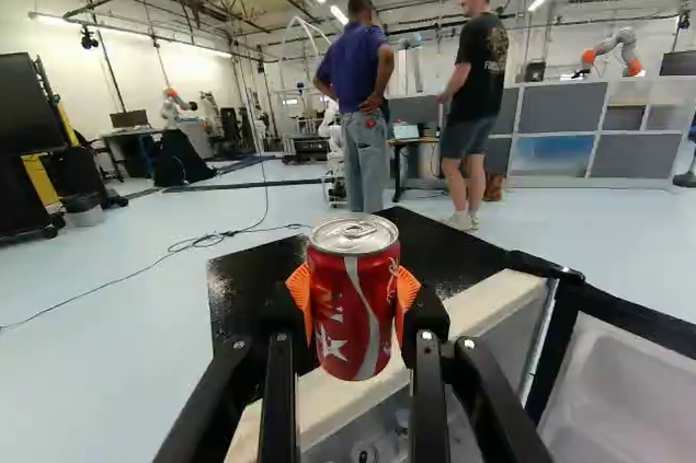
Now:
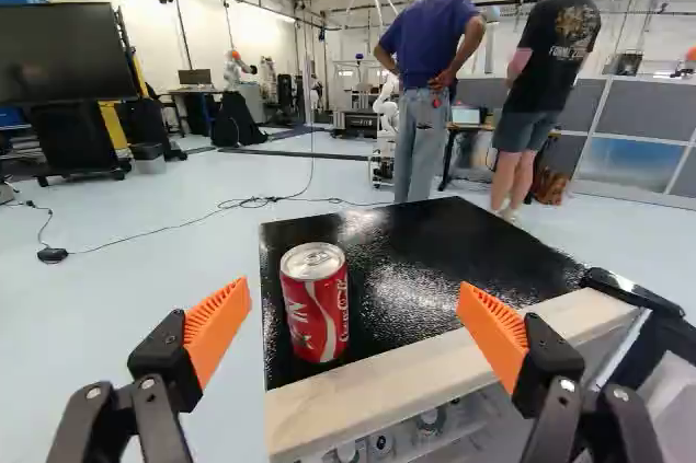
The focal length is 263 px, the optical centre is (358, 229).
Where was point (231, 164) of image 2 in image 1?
[179, 204]
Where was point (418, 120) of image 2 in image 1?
[357, 141]
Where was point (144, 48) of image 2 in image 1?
[70, 96]
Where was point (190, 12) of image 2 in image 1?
[118, 55]
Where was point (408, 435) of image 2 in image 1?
[390, 443]
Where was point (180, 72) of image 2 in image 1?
[112, 116]
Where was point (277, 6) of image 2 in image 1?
[211, 43]
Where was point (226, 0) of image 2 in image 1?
[156, 41]
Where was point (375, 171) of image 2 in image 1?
[330, 191]
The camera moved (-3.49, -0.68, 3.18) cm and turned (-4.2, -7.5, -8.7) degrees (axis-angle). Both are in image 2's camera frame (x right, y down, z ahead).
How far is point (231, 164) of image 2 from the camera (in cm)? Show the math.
Match in image 1: (179, 204)
Lens distortion: small
Corrected for the turn = (179, 204) rotated by (4.2, 7.5, 8.7) degrees = (230, 164)
Disparity in x = 230 - 231 = -1 px, too small to triangulate
Estimated depth ~ 404.5 cm
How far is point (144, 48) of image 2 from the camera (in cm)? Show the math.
Match in image 1: (70, 96)
Lens distortion: too large to triangulate
Estimated depth ~ 506.0 cm
